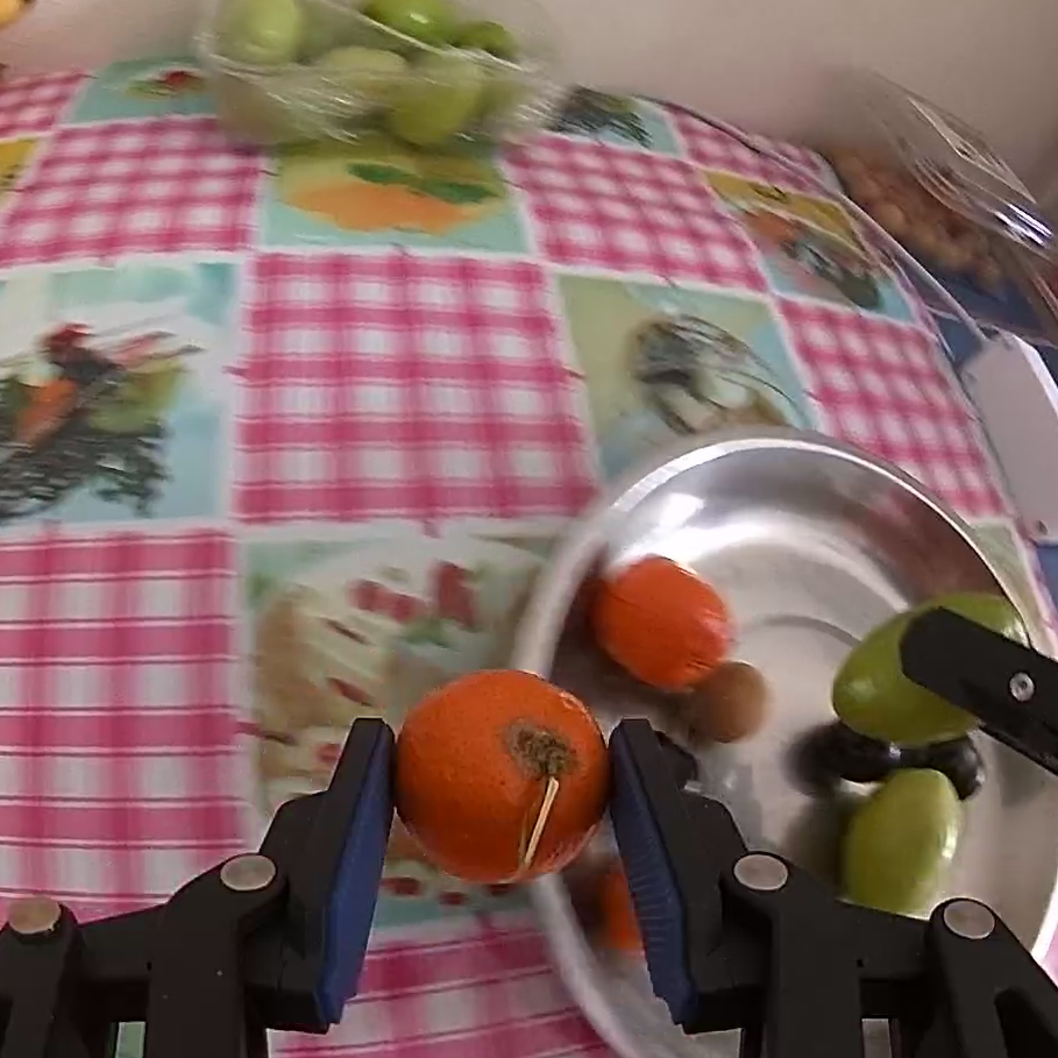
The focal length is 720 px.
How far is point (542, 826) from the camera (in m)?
0.105
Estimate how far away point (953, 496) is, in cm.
30.6
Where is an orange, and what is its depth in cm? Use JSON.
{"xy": [487, 769], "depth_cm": 10.6}
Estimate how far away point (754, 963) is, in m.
0.068
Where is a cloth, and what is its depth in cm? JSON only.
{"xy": [126, 478], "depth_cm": 21.1}
